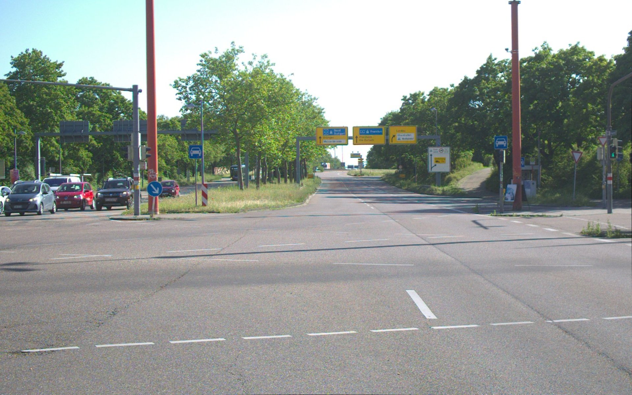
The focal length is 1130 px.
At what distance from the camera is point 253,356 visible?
32.9ft

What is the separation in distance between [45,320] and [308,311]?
9.84 ft

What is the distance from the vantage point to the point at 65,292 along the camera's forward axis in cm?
1520

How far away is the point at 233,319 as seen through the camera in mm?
12477

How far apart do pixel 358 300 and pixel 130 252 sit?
9.97 metres

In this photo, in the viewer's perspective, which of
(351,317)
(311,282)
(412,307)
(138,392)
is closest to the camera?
(138,392)

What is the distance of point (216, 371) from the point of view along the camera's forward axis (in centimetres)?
930

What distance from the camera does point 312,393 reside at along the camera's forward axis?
27.2ft

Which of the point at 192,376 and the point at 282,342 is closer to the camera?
the point at 192,376

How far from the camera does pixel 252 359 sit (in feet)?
32.3

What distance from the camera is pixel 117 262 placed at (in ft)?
66.4

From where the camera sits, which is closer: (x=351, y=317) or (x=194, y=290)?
(x=351, y=317)

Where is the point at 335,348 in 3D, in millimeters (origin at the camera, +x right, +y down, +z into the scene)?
(206, 1432, 10509)

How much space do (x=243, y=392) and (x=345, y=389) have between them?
0.78 meters

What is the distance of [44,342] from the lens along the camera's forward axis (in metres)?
10.9

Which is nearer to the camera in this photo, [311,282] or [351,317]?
[351,317]

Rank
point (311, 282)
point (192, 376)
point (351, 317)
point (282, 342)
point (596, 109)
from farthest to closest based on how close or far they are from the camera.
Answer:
1. point (596, 109)
2. point (311, 282)
3. point (351, 317)
4. point (282, 342)
5. point (192, 376)

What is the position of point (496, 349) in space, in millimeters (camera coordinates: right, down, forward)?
(1689, 1432, 10411)

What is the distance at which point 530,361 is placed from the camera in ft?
32.1

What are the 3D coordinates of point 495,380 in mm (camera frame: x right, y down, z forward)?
(1433, 1458, 8873)

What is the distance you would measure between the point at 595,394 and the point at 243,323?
4888mm

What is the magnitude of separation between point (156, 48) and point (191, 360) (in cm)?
3922

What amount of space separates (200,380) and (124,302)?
551cm
